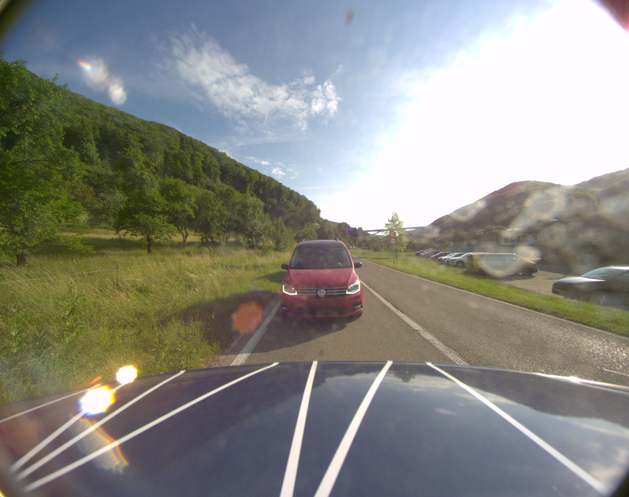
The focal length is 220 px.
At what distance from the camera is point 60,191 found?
36.9 ft

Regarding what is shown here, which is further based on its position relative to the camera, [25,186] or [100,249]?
[100,249]

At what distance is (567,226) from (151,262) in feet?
143

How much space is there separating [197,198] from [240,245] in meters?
7.97

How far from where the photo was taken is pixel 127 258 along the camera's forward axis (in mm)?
15900

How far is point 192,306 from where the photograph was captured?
602cm

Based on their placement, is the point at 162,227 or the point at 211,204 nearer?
the point at 162,227

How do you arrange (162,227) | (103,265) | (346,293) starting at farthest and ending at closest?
(162,227) → (103,265) → (346,293)

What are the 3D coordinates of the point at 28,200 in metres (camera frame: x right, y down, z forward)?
(-10.69, -1.86, 8.20)

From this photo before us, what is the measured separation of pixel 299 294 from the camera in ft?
13.8

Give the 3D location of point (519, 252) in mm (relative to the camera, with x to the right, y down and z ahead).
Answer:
(39048, 222, 42302)

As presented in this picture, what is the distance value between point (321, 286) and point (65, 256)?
19.2m

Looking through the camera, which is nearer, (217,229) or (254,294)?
(254,294)

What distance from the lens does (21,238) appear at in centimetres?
1083

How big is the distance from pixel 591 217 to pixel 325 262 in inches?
1351

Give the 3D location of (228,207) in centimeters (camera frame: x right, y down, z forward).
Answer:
(-1096, -551, 2777)

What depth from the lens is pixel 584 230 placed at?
2451cm

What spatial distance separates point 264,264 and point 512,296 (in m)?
13.9

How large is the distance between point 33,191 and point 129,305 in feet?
26.0

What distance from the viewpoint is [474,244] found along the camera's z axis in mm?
61807

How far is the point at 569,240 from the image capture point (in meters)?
27.1

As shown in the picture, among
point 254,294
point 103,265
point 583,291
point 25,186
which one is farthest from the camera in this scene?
point 103,265

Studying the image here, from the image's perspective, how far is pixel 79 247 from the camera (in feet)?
40.4
